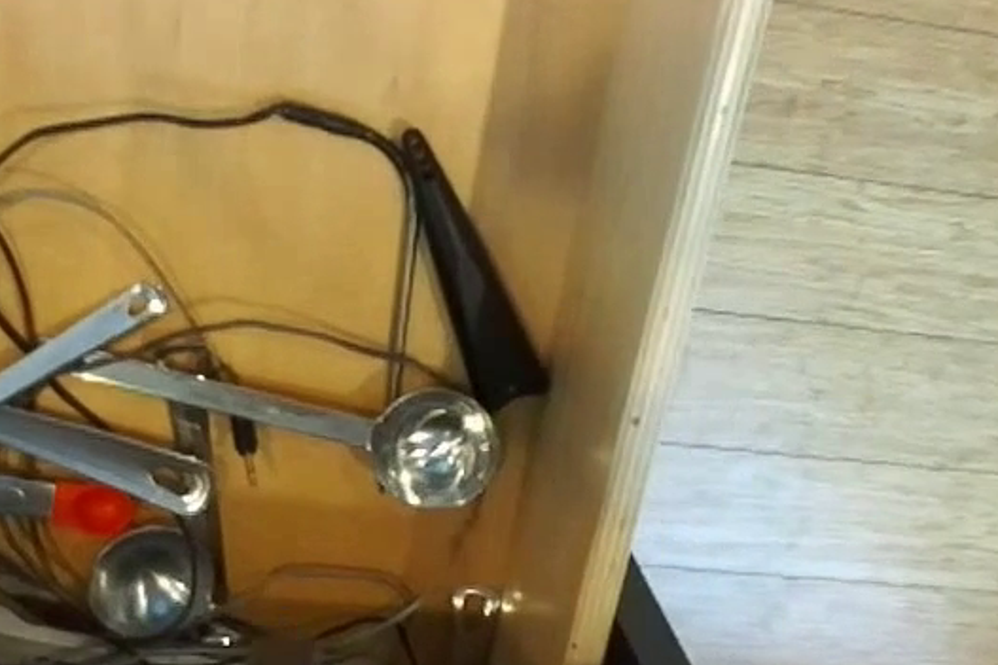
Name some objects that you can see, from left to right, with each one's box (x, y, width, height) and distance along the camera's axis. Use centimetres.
1. metal tool: [72, 358, 428, 150], 45.6 cm
2. metal tool: [87, 525, 116, 115], 46.6 cm
3. metal tool: [169, 349, 60, 269], 45.5 cm

